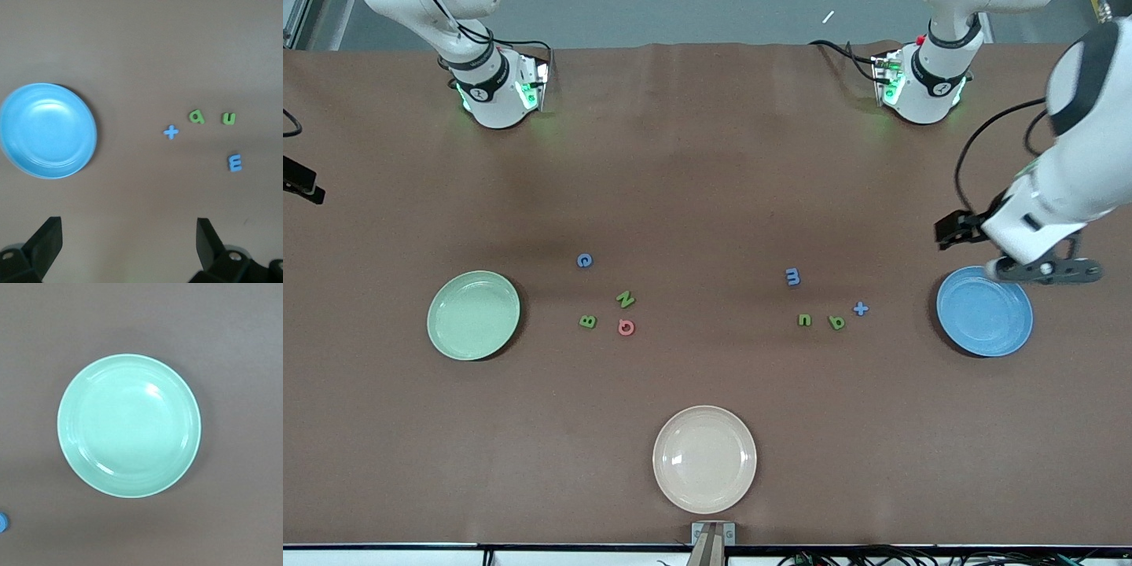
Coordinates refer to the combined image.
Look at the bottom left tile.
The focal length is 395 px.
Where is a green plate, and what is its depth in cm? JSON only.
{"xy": [128, 425], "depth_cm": 56.5}
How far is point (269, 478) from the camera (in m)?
0.580
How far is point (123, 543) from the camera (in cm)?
60.4
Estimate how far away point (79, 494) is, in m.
0.590
